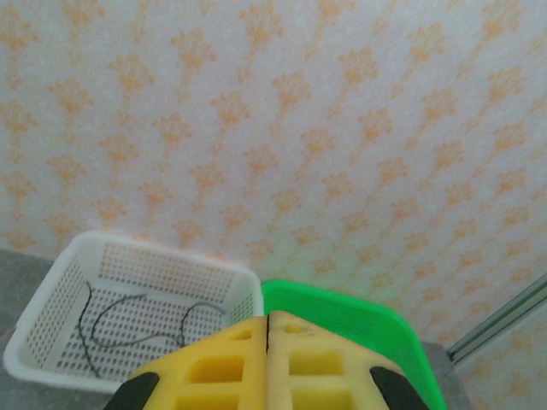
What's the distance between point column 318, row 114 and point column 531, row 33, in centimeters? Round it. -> 30 cm
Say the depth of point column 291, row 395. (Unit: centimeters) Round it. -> 6 cm
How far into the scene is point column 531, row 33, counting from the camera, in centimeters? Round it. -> 45 cm
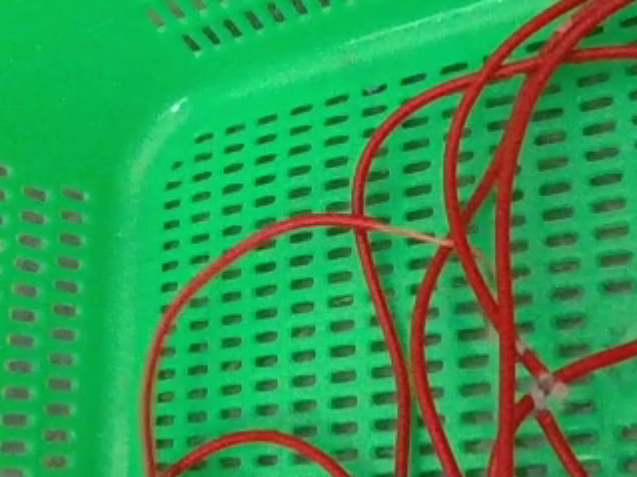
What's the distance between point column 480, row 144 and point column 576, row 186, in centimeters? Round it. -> 3 cm
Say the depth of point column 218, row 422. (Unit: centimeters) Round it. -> 21 cm
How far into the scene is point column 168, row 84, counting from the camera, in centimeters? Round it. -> 24 cm
